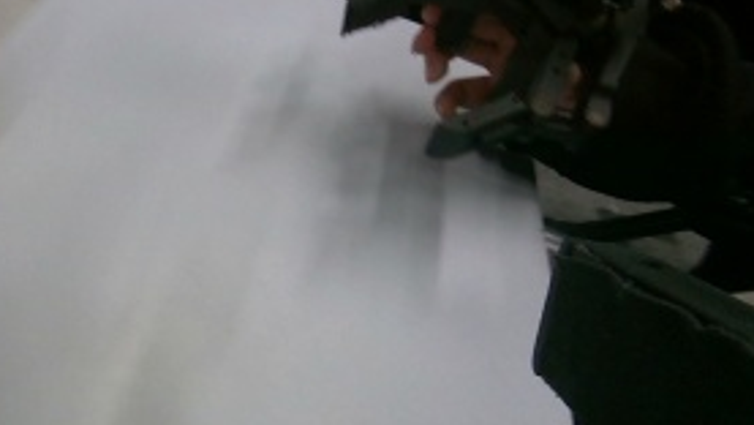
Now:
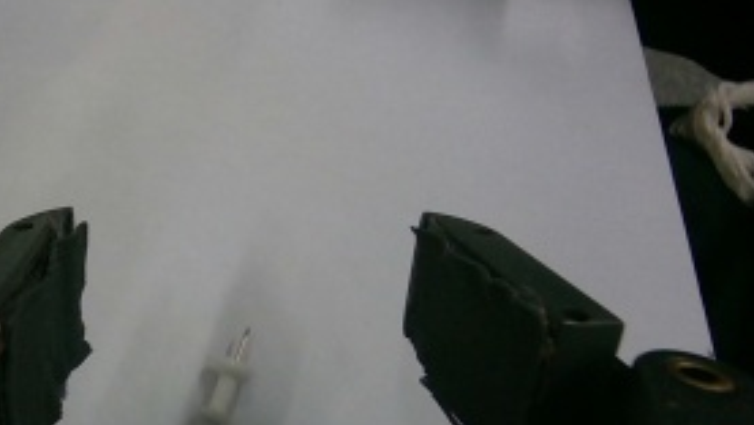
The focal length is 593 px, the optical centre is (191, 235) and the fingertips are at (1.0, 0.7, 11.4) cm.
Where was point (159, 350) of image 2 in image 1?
out of view
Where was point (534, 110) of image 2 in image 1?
[462, 359]
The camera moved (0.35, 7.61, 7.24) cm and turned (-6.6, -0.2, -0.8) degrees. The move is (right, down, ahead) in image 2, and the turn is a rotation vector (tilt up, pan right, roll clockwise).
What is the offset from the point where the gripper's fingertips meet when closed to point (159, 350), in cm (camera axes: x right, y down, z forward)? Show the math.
Same point in image 1: out of view, so can't triangulate
Estimated depth ~ 13.9 cm
Right of the camera = (x - centre x) * depth / focal length = (159 - 191) * 13.9 / 593 = -0.8 cm
Down from the camera = (y - centre y) * depth / focal length = (350 - 235) * 13.9 / 593 = 2.7 cm
From the fingertips = (right, down, depth) - fingertips = (-0.8, 2.7, 13.9) - (1.0, 0.7, 11.4) = (-1.8, 2.0, 2.5) cm
Is that point where the fingertips would close? no
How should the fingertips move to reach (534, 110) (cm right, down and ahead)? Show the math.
Same point in image 1: (462, 359)
Lens distortion: small
Without the rotation = (462, 359) rotated by (6.6, 0.2, 0.8) degrees = (458, 293)
Parallax in y = 293 - 110 = 183 px
Pixels from centre = 293 - 235 = 58 px
Depth = (focal length * move down - pixels from centre * move ahead) / parallax = (593 * 7.61 - 58 * 7.24) / 183 = (4512.73 - 419.92) / 183 = 4092.81 / 183 = 22.4 cm
Right of the camera ~ 13.2 cm
Down from the camera ~ -4.7 cm
From the fingertips = (right, down, depth) - fingertips = (13.2, -4.7, 22.4) - (1.0, 0.7, 11.4) = (12.2, -5.4, 11.0) cm
Is that point where the fingertips would close? no
